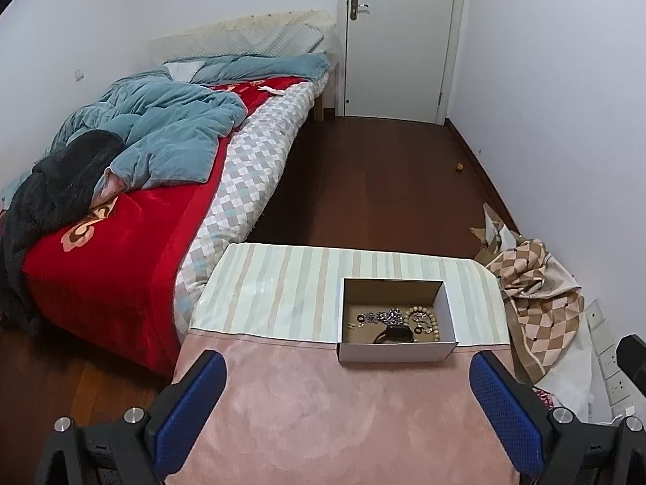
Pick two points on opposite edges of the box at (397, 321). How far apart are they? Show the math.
Actual size ≈ 13.9 cm
Endpoints: (397, 279), (397, 362)
Size in pixels = 362 - 279 = 83 px
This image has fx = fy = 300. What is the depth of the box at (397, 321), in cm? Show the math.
Depth = focal length * actual size / size in pixels = 300 * 13.9 / 83 = 50.2 cm
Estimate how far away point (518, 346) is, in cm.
75.8
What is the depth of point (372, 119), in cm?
228.8
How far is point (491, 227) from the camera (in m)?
1.024
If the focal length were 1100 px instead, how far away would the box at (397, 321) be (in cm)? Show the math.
Depth = focal length * actual size / size in pixels = 1100 * 13.9 / 83 = 184.2 cm
